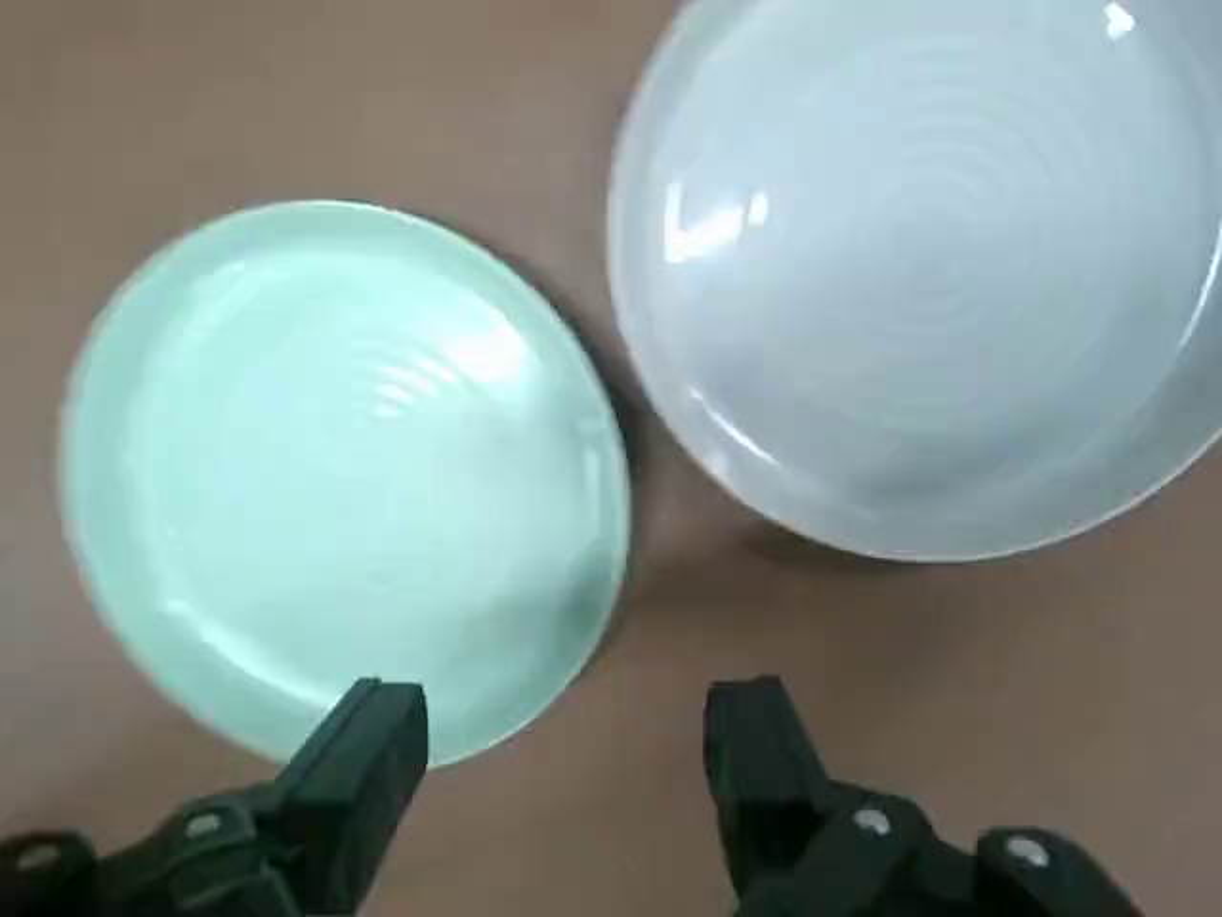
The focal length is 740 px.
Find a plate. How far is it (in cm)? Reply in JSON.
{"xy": [340, 449], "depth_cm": 24.7}
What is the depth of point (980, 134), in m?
0.209
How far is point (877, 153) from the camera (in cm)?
21.3
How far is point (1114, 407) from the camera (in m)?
0.216
